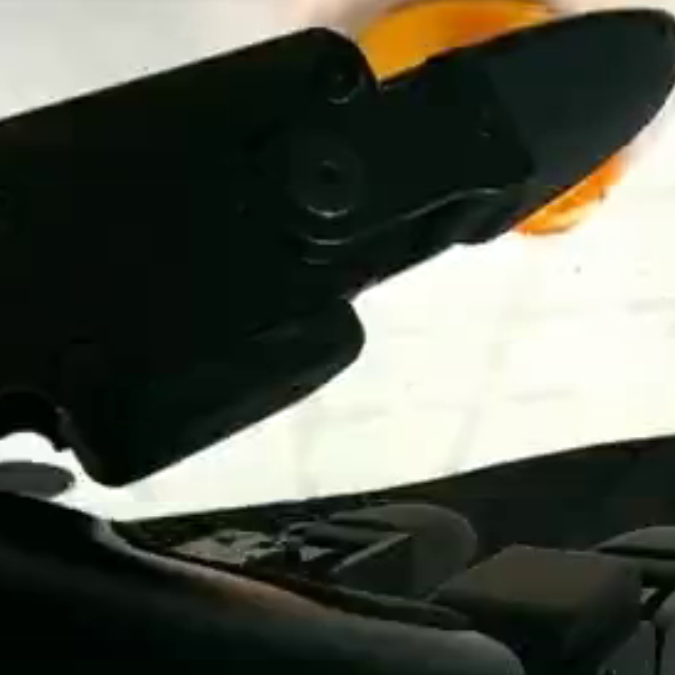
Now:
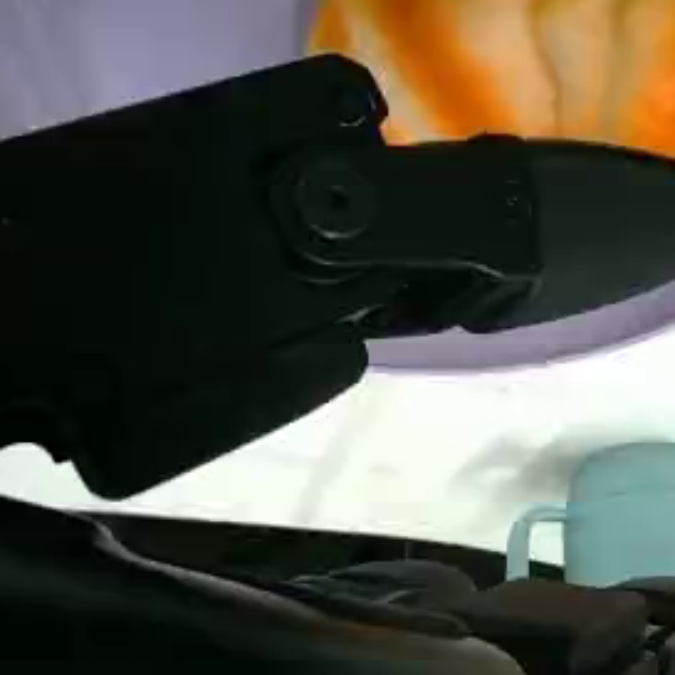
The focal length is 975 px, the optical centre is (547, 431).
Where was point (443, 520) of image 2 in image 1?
out of view
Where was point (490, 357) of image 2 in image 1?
out of view
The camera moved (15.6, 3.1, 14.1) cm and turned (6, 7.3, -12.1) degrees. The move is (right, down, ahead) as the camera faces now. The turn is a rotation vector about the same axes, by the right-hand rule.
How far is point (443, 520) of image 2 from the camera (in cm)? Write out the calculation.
Match in image 1: out of view, so can't triangulate
Depth ~ 48.2 cm
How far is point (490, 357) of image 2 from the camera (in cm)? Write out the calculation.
Match in image 1: out of view, so can't triangulate
Depth ~ 29.1 cm
